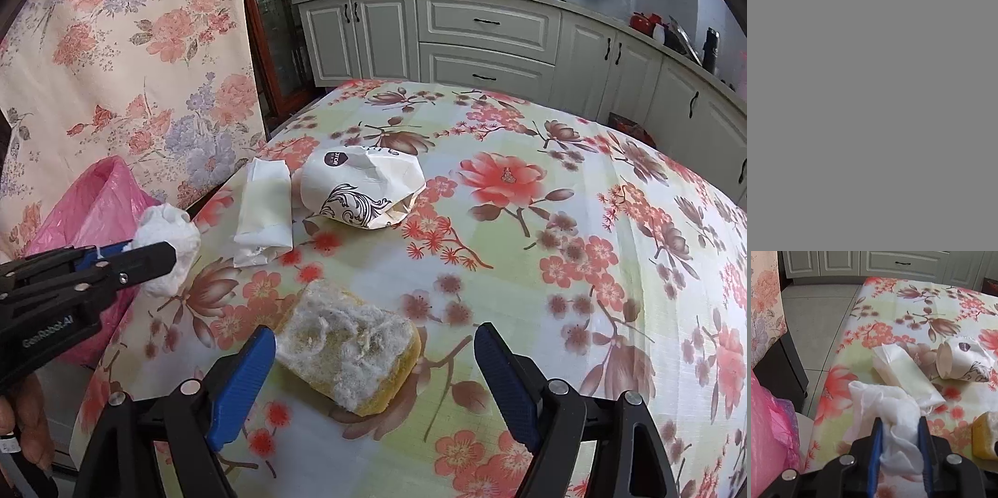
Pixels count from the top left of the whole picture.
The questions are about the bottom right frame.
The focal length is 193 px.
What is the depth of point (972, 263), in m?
1.370
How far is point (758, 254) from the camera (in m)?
0.316
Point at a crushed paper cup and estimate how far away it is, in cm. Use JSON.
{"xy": [960, 361], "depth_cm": 20.0}
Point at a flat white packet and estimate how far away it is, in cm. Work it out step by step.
Location: (904, 374)
Edge pixels: (879, 346), (931, 411)
Apparent span = √((931 - 879)² + (411 - 346)²) = 83 px
Real span ≈ 9.3 cm
Distance = focal length · real span / apparent span = 193 · 9.3 / 83 = 21.6 cm
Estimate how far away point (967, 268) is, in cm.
141.5
